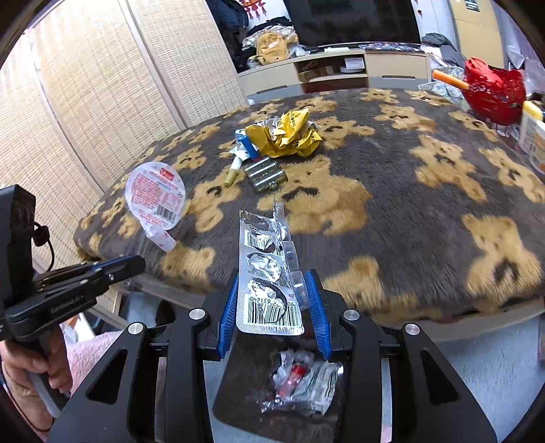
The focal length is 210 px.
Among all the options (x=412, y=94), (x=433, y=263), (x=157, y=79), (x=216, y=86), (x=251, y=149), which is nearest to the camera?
(x=433, y=263)

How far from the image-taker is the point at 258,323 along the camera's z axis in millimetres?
92

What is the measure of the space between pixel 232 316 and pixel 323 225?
124 millimetres

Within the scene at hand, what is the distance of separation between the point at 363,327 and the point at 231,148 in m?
0.372

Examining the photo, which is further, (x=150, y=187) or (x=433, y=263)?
(x=150, y=187)

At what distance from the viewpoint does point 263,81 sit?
1.349 metres

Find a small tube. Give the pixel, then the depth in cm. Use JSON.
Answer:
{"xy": [233, 172], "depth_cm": 29.2}

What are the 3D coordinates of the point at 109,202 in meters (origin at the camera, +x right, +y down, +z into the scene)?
(-0.461, -0.060, 0.461)

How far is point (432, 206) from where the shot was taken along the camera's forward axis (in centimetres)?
15.4

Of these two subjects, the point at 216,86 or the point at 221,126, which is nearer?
the point at 221,126

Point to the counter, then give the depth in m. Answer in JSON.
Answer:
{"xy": [408, 191], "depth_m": 0.176}

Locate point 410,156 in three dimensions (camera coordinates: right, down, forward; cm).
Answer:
(17.0, -8.2, 20.7)

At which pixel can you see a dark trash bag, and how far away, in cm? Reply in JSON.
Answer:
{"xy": [252, 385], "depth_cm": 31.9}

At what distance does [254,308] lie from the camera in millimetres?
99

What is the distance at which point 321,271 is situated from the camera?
0.514ft

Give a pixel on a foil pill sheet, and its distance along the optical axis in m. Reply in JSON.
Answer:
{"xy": [264, 272], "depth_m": 0.118}

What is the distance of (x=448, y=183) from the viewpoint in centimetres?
16.2

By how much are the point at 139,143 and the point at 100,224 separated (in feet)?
1.716

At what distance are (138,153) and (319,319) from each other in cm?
97.2

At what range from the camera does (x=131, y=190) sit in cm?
15.8

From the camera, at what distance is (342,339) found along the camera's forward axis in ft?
0.214
